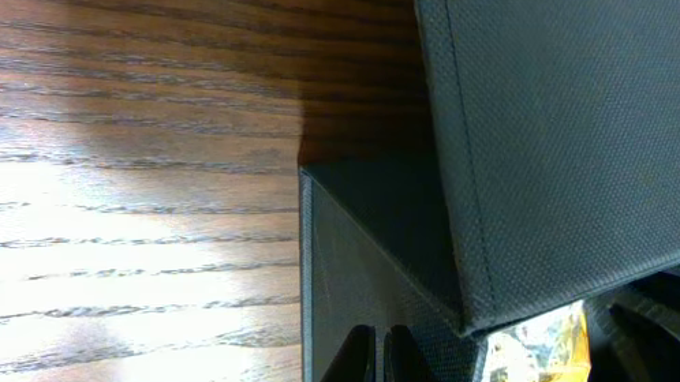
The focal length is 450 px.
(1) What distance separates pixel 219,329 from the camera?
Solution: 5.8 inches
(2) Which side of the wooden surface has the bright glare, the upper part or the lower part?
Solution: The glare is on the lower part of the wooden surface, toward the left.
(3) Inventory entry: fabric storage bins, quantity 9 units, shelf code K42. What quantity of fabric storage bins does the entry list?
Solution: 9 units
(4) Pixel 327,66 and the spot @ 593,108: which is further from the camera?
Solution: Pixel 327,66
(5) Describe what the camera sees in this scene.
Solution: A dark grey, fabric-covered object with stitched edges and angled panels fills the right side, resting on a brown wood-grain surface. Something shiny with yellow and pale colours shows at the lower right, and the dark tips of a gripper appear at the bottom.
(6) Between pixel 581,141 and pixel 180,319, what's closest to the camera?
Solution: Pixel 581,141
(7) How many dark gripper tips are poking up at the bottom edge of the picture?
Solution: Two dark gripper tips are visible at the bottom edge.
